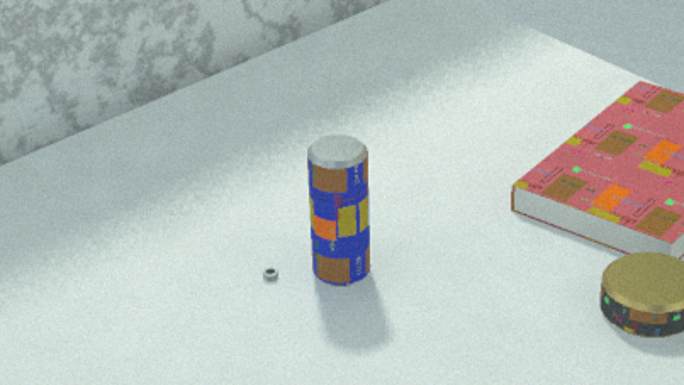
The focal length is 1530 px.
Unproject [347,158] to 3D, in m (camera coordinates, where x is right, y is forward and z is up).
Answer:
(0.004, 1.315, 0.029)

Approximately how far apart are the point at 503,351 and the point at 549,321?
59 millimetres

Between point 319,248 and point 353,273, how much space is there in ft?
0.130

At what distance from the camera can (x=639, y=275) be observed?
1.329m

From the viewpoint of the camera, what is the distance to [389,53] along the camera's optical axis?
175.5 cm

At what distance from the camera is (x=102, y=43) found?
1624 millimetres

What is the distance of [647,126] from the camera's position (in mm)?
1545

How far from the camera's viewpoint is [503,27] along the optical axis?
179.8 centimetres

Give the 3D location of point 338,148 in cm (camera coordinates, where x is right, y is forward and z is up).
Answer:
(-0.3, 133.0, 3.8)

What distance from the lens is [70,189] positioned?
153.6 centimetres

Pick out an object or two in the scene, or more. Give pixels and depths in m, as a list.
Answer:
- book [650, 172]: 1.474 m
- can [338, 209]: 1.334 m

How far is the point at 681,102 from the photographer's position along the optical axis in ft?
5.190

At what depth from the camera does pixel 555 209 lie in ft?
4.745
